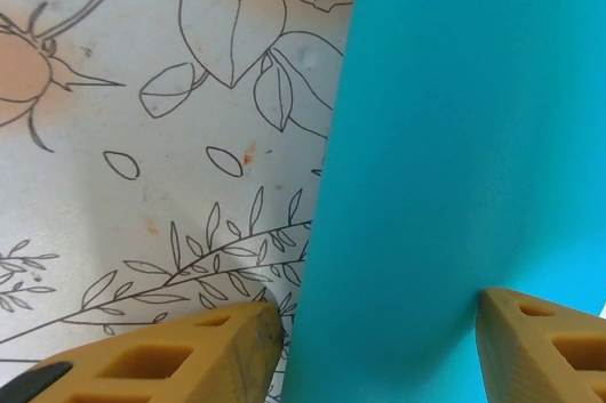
**Question:** Along the gripper frame's vertical axis, how far is the paper at (176, 2) from where the gripper points?
A) 62 millimeters down
B) 62 millimeters up
**Answer:** B)

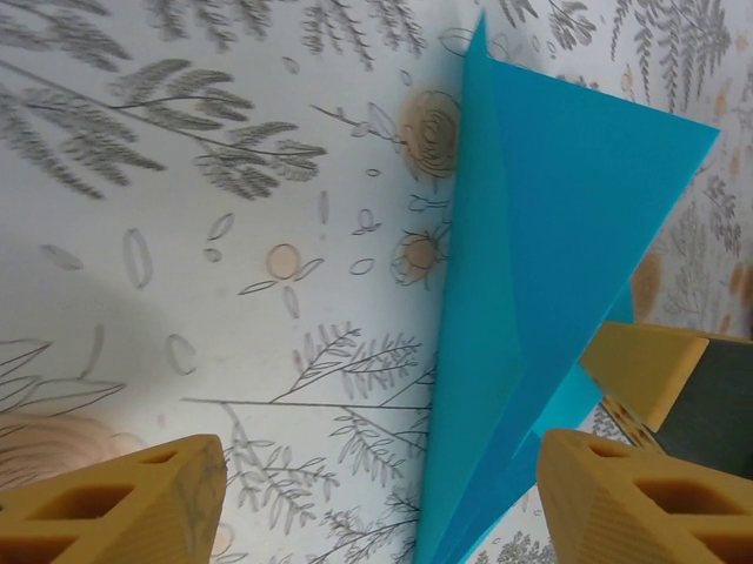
**Question:** Along the gripper frame's vertical axis, how far is the blue paper at (573, 173) from where the gripper points?
A) 45 millimeters up
B) 45 millimeters down
**Answer:** A)

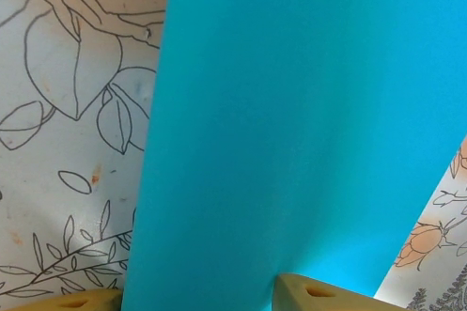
**Question:** Along the gripper frame's vertical axis, how far is the paper at (24, 34) from where the gripper points?
A) 64 millimeters up
B) 64 millimeters down
**Answer:** A)

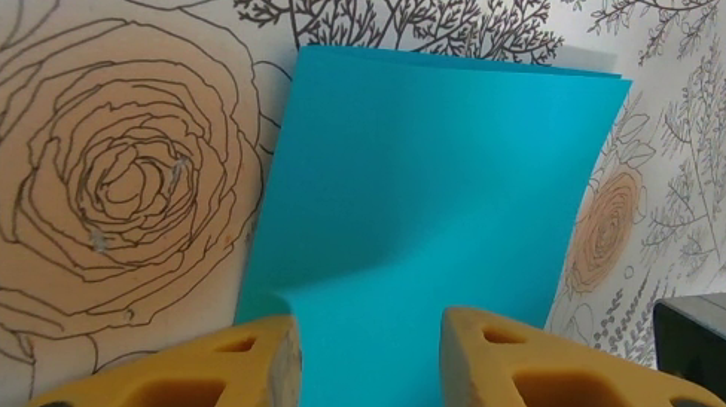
**Question:** Along the gripper frame's vertical axis, how far is the paper at (429, 176) from where the gripper points? Report lengths in millimetres.
**Answer:** 18 millimeters up.

